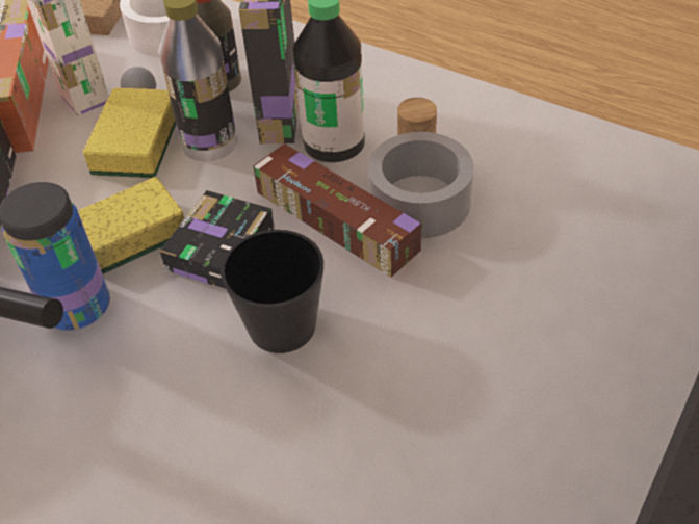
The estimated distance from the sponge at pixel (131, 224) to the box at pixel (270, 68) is 8 in.
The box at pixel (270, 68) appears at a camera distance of 35 in.
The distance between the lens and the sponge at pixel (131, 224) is 33 in.
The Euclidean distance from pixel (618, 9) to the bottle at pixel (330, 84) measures 68 in.
